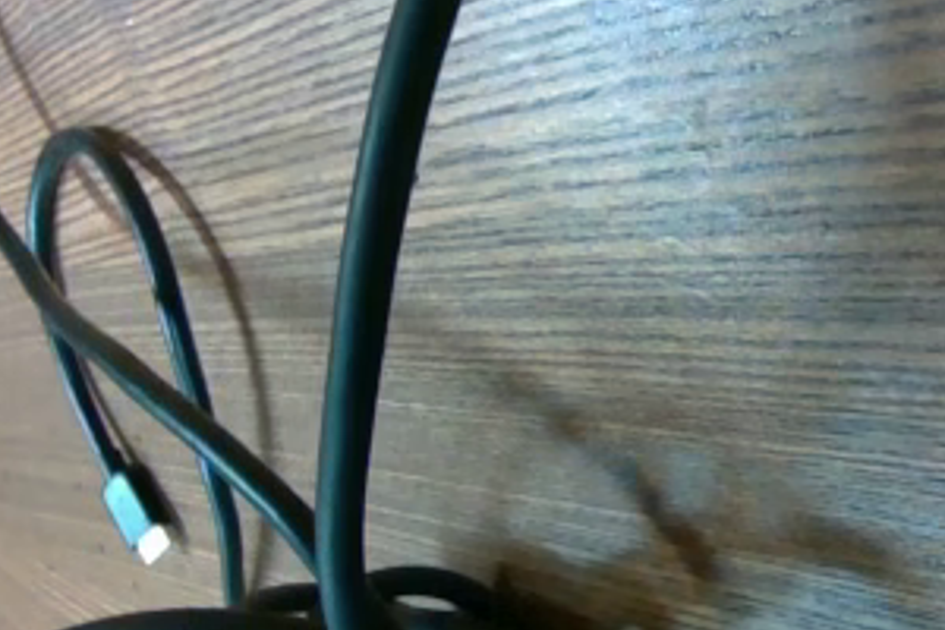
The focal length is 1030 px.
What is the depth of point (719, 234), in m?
0.127
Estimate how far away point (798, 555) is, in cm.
13.7
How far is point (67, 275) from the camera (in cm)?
28.2
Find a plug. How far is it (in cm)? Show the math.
Location: (137, 505)
Endpoints: (118, 470), (159, 552)
Apparent size = sqrt((159 - 118)^2 + (552 - 470)^2) = 92 px
Physical size ≈ 2.7 cm
Depth = focal length * physical size / apparent size = 1030 * 2.7 / 92 = 30.2 cm
